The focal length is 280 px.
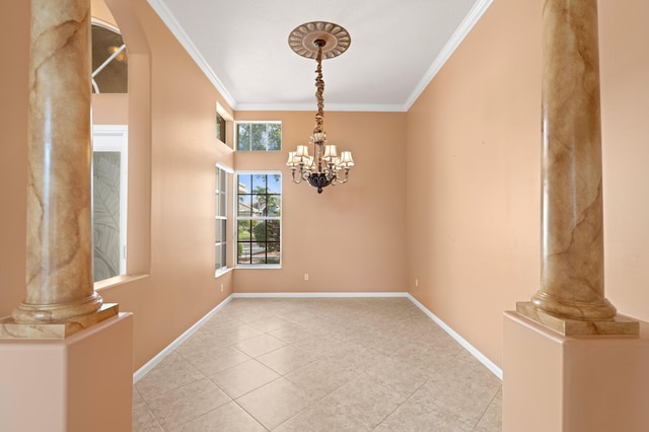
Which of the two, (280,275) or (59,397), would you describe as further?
(280,275)

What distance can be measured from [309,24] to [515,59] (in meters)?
1.95

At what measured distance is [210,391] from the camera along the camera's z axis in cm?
223

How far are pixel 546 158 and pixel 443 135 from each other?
260 cm

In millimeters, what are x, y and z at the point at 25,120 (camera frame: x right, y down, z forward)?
(-1657, -532, 1554)

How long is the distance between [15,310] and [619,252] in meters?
2.91

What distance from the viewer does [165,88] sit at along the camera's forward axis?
2904mm

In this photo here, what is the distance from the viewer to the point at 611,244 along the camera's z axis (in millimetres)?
1550

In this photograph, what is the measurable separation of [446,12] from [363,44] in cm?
92

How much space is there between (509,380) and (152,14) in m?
3.98

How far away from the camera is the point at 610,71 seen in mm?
1543

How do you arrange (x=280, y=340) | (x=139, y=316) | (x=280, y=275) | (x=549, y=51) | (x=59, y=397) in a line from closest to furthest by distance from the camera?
(x=59, y=397), (x=549, y=51), (x=139, y=316), (x=280, y=340), (x=280, y=275)

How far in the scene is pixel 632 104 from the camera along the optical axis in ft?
4.76

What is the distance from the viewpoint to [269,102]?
16.7ft

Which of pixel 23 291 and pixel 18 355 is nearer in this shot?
pixel 18 355

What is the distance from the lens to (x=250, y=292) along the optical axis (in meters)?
5.14

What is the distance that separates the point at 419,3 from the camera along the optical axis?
2.72 m

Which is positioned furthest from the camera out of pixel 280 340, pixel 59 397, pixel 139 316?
pixel 280 340

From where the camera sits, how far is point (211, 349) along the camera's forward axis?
9.85 ft

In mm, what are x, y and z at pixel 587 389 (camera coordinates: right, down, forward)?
(1010, 667, 1074)

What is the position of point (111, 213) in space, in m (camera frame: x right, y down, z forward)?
(-2.29, -0.03, 3.00)

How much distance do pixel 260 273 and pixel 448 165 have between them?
3.61m

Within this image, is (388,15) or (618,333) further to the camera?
(388,15)
